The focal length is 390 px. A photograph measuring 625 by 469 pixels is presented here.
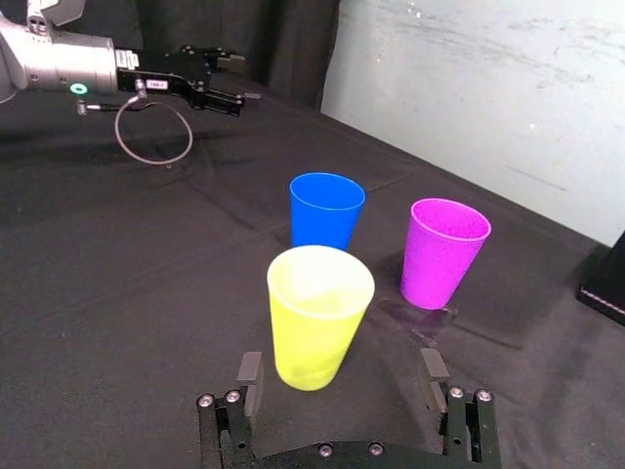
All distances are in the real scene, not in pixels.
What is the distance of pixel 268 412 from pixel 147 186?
0.315 meters

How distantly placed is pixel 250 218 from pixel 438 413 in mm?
309

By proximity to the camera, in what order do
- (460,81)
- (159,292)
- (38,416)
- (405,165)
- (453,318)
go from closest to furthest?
(38,416)
(159,292)
(453,318)
(405,165)
(460,81)

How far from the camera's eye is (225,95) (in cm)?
42.4

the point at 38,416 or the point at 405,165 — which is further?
the point at 405,165

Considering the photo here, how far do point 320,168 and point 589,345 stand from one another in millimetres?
371

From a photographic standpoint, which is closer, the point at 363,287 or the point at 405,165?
the point at 363,287

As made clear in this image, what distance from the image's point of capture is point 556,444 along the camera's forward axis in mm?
250

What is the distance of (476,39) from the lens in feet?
2.476

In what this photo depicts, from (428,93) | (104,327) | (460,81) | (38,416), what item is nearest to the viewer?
(38,416)

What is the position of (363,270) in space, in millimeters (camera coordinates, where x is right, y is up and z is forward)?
(30, -18, 241)

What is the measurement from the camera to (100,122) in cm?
57.5

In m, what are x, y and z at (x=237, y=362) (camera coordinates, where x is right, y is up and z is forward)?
(-0.055, -0.085, 0.269)

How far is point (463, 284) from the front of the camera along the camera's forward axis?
0.375 m

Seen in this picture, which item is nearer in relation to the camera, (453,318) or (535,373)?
(535,373)

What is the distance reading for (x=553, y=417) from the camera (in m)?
0.266

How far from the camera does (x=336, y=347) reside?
0.227m

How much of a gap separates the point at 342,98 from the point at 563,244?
29.70 inches

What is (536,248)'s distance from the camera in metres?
0.445

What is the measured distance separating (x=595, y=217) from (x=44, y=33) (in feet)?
2.757

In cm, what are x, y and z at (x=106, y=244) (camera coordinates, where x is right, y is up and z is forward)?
(-19.3, -0.4, 35.2)

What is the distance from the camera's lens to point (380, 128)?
0.994 meters

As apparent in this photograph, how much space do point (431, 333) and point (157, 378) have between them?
0.209 meters
